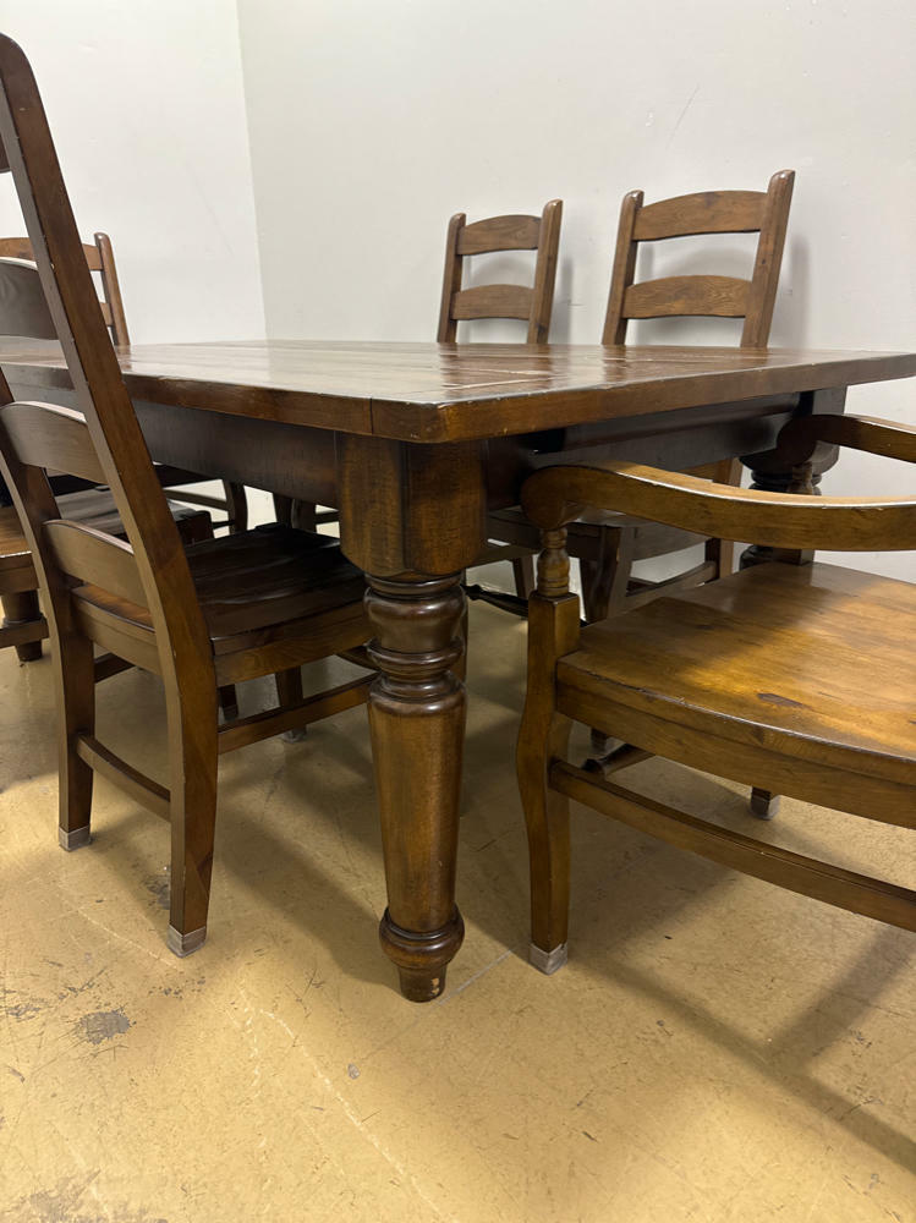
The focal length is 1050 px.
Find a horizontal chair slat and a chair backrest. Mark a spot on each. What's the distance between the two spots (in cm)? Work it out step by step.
Horizontal chair slat: pixel (701, 214), depth ~ 242.9 cm
Chair backrest: pixel (702, 288), depth ~ 243.7 cm
Difference in the image plane ~ 16.7 cm
Depth difference = 243.7 - 242.9 = 0.8 cm
Total distance = sqrt(difference in the image plane**2 + depth difference**2) = sqrt(16.7**2 + 0.8**2) = 16.7 cm
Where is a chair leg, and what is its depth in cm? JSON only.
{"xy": [546, 799], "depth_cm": 149.1}
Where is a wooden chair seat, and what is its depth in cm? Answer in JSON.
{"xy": [248, 601], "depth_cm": 161.4}
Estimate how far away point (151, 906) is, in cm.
173.0
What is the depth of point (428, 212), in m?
3.379
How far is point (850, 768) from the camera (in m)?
1.204
